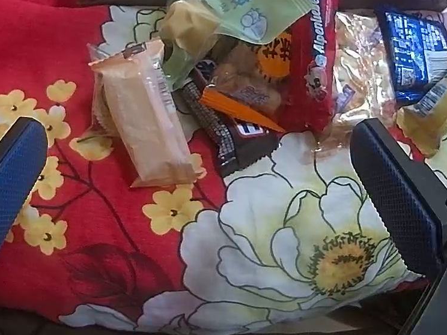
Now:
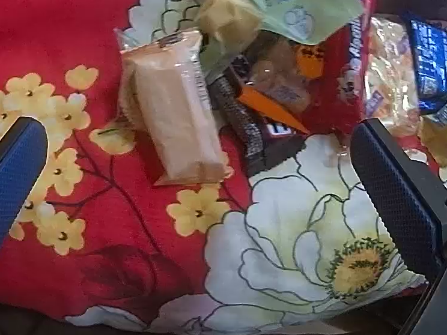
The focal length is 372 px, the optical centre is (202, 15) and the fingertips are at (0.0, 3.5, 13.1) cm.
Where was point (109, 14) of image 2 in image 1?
[84, 31]
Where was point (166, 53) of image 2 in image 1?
[130, 62]
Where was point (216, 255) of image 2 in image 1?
[192, 252]
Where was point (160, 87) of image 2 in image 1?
[126, 95]
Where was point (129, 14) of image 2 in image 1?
[102, 30]
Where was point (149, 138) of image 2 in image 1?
[121, 143]
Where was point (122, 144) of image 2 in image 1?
[100, 151]
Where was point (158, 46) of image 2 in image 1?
[123, 57]
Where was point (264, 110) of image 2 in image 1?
[232, 111]
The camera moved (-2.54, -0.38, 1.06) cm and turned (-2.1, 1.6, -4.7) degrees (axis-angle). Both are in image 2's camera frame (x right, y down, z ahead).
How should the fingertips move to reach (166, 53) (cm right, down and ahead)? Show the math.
Same point in image 1: (130, 62)
Lens distortion: small
Without the rotation = (130, 62) rotated by (2.1, -1.6, 4.7) degrees = (116, 42)
Shift in x = 116 - 166 = -50 px
Pixels from centre = 116 - 202 = -86 px
Depth = (focal length × move right - pixels from centre × move ahead) / shift = (372 × (-2.54) - (-86) × 1.06) / (-50) = (-944.88 - (-91.16)) / (-50) = -853.72 / (-50) = 17.1 cm
Right of the camera = (x - centre x) × depth / focal length = (166 - 202) × 17.1 / 372 = -1.7 cm
Down from the camera = (y - centre y) × depth / focal length = (53 - 15) × 17.1 / 372 = 1.7 cm
Offset = (right, down, depth) - fingertips = (-1.7, 1.7, 17.1) - (0.0, 3.5, 13.1) = (-1.7, -1.8, 4.0) cm
If I closed now, would that point be between the fingertips? no
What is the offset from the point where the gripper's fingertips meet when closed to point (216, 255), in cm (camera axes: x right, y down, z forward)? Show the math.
Same point in image 1: (192, 252)
Lens distortion: too large to triangulate
Estimated depth ≈ 15.2 cm
Right of the camera ≈ 0.7 cm
Down from the camera ≈ 11.6 cm
Offset = (right, down, depth) - fingertips = (0.7, 11.6, 15.2) - (0.0, 3.5, 13.1) = (0.7, 8.1, 2.1) cm
If I closed now, would that point be between the fingertips? no
